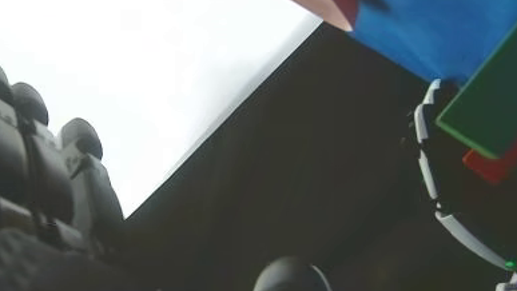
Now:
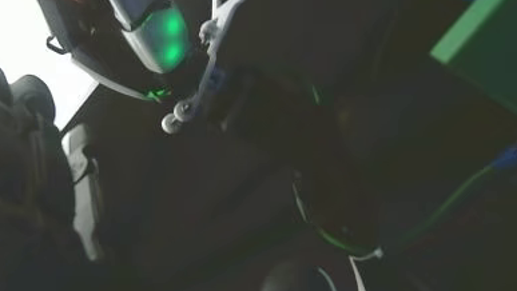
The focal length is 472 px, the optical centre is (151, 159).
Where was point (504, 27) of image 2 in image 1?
[470, 108]
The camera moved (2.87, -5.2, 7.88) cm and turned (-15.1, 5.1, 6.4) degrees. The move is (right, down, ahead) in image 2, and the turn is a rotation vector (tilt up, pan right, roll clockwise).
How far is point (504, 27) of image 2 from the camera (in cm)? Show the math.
Match in image 1: (470, 108)
Lens distortion: too large to triangulate
Estimated depth ≈ 9.8 cm
